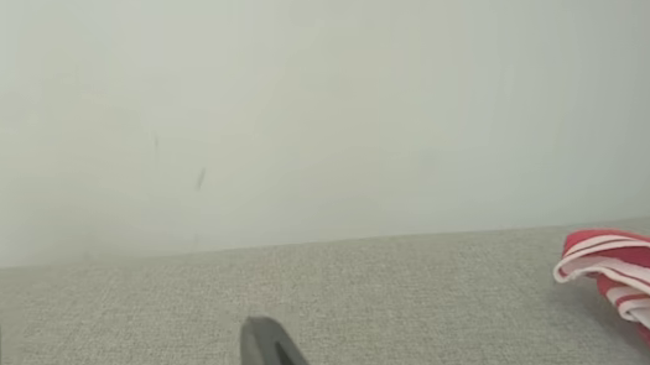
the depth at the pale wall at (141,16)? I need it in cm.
I'd estimate 49.0 cm.
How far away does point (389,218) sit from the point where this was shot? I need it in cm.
It's about 55.2 cm away.
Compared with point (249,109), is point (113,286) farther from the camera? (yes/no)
No.
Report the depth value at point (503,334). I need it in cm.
It's roughly 27.9 cm from the lens.
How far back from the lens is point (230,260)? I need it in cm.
The camera is 37.0 cm from point (230,260).
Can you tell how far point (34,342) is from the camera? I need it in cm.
The camera is 27.4 cm from point (34,342).
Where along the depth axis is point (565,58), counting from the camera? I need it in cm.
Depth: 52.4 cm.
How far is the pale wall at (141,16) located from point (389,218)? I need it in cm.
Looks like 26.0 cm.
